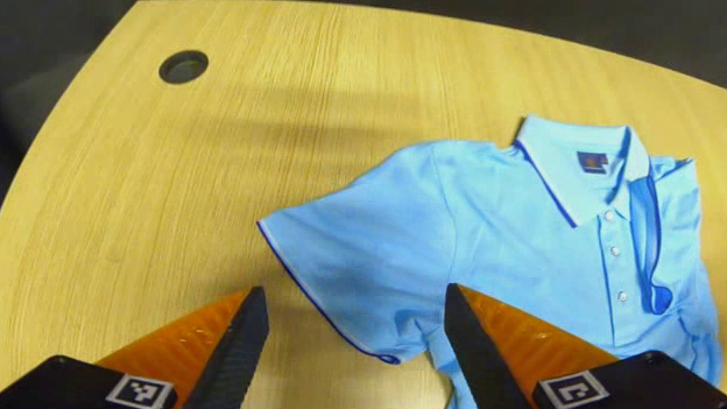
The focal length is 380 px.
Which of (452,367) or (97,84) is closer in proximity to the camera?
(452,367)

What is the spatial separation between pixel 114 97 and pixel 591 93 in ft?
1.782

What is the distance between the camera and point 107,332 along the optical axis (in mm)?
218

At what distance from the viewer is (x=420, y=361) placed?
0.785ft

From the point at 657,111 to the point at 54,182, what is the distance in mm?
708

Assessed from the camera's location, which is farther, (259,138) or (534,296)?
(259,138)

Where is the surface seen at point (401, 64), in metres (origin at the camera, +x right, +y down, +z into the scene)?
(0.041, -0.164, 0.361)

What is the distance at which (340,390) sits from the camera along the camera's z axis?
0.226m

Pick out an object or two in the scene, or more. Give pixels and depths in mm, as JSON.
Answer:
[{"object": "worktop", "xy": [157, 184], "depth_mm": 276}, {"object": "blue shirt", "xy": [530, 242], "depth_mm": 274}]

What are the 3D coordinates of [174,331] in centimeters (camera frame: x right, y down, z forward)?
(-6.5, 5.4, 11.3)

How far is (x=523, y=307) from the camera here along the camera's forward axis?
25.2 cm

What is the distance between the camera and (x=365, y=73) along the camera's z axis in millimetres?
351

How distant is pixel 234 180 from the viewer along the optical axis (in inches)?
11.30

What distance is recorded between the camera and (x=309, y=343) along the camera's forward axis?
0.240 metres

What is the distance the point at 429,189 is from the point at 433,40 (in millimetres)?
217

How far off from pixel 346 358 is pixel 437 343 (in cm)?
6.3

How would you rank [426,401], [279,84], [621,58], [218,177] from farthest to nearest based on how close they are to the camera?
[621,58] > [279,84] > [218,177] > [426,401]

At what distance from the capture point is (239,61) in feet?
1.127
